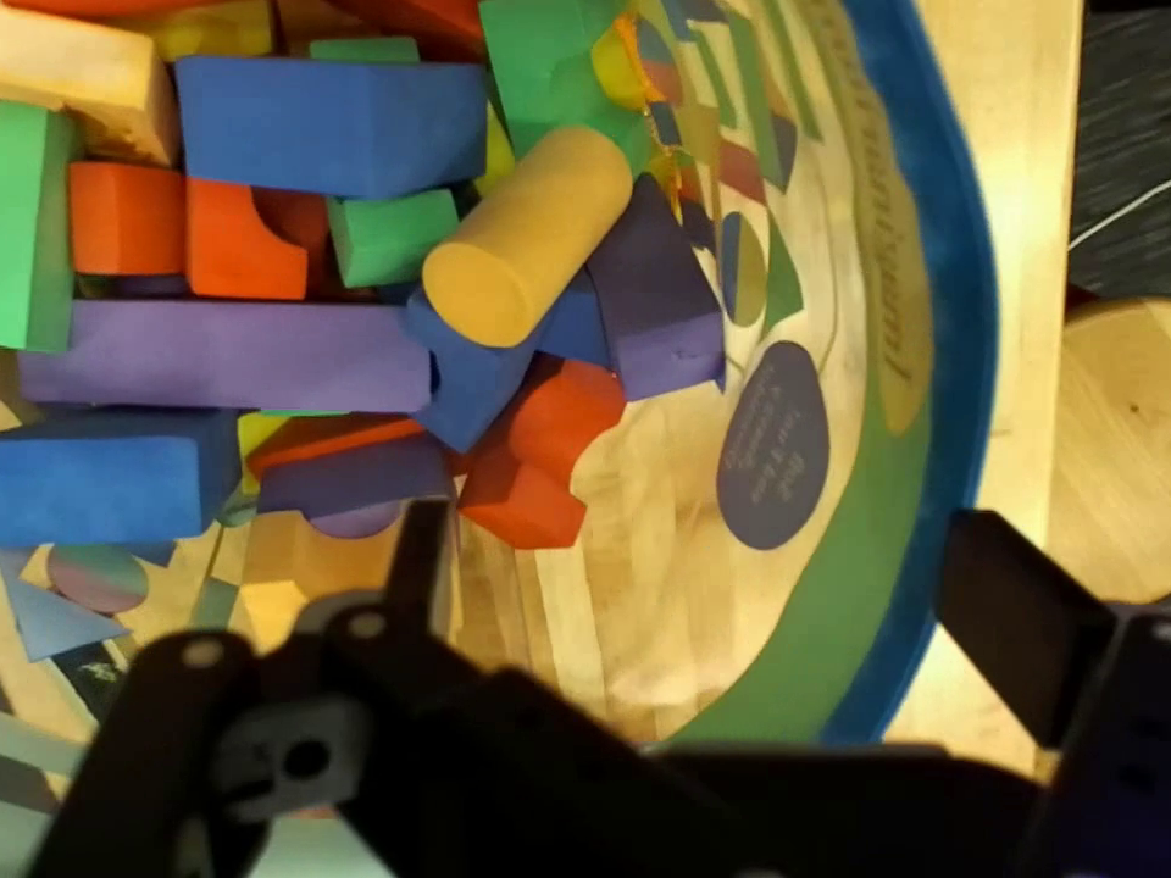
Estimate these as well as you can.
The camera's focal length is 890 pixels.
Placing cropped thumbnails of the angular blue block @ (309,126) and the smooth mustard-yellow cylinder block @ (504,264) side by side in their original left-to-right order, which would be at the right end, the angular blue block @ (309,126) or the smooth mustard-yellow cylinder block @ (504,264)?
The smooth mustard-yellow cylinder block.
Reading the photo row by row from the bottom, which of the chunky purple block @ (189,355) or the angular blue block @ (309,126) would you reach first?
The chunky purple block.
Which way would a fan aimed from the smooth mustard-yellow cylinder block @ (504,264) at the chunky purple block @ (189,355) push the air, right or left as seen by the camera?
Left.
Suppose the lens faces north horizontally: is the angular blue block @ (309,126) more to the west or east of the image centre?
West.
